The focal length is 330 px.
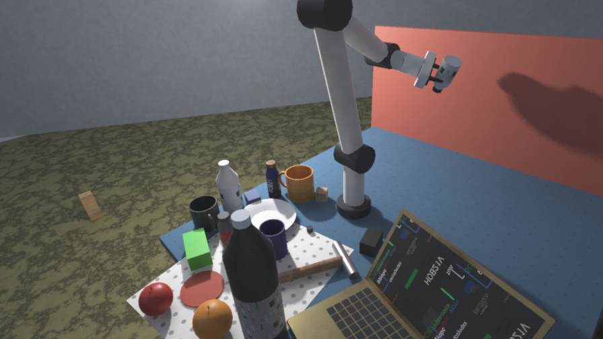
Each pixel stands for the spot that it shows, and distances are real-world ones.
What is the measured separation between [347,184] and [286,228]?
8.37 inches

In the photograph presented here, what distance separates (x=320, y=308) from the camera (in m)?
0.698

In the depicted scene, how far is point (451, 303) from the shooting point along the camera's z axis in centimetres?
58.7

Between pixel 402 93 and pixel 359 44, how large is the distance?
0.568m

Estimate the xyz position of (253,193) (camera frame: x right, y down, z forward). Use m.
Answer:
(-0.156, 0.078, 1.056)

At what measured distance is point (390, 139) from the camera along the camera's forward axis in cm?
138.1

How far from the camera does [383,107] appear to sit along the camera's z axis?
142.6cm

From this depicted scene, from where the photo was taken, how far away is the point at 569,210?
0.922 metres

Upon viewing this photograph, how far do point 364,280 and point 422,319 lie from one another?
0.156 meters

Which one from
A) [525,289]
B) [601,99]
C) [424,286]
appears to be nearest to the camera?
[424,286]

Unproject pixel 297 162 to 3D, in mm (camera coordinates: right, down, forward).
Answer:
(-39, -64, 2926)

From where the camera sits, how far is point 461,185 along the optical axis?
1.061m

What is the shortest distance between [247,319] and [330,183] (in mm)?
622

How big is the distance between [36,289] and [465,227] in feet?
7.464

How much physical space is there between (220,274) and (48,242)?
2105 mm

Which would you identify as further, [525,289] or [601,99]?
[601,99]

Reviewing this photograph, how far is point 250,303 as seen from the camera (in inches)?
21.85

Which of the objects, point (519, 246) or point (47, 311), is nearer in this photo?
point (519, 246)

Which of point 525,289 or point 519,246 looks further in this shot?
point 519,246

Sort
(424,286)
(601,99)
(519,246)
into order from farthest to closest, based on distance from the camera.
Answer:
(601,99)
(519,246)
(424,286)

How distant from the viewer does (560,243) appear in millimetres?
822

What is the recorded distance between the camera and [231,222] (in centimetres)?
86.2

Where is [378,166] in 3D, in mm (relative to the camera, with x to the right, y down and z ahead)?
(285, -11, 1202)
